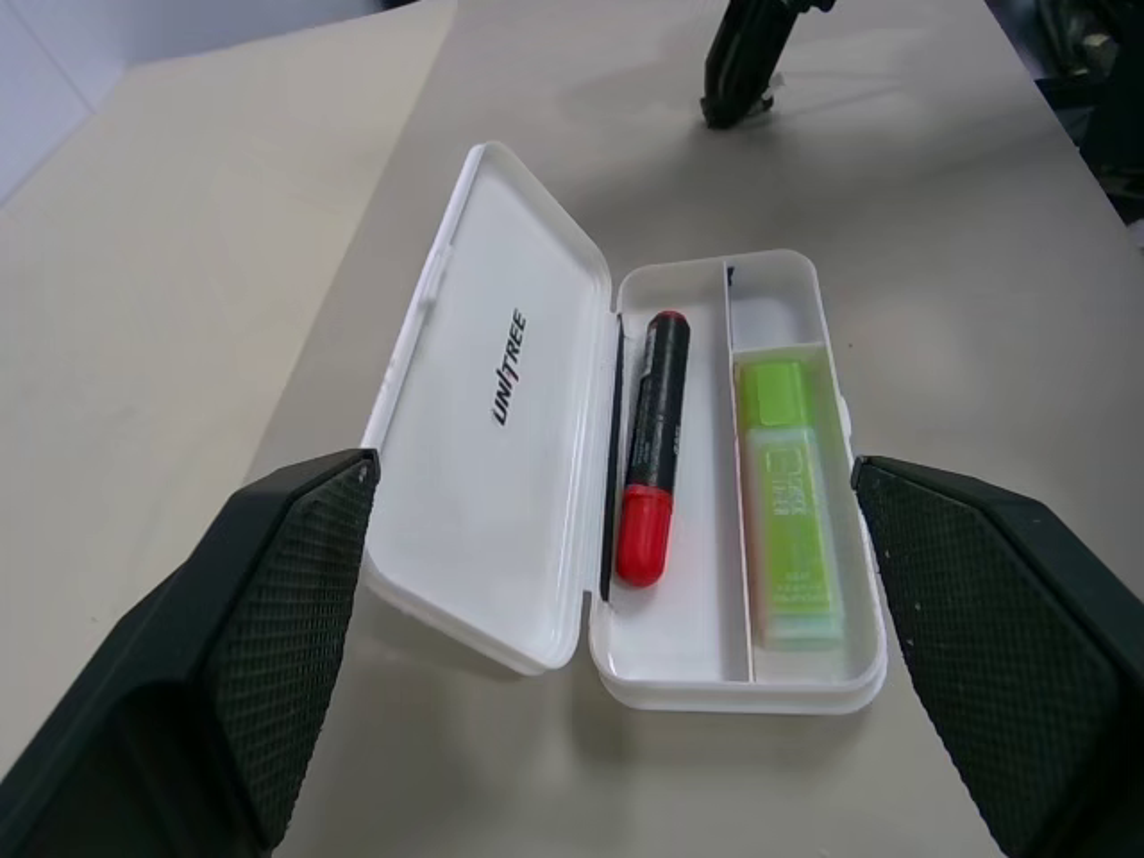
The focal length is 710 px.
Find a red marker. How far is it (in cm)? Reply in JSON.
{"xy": [656, 445], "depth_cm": 25.5}
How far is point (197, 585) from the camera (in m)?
0.063
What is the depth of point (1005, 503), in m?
0.075
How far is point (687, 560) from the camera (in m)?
0.240
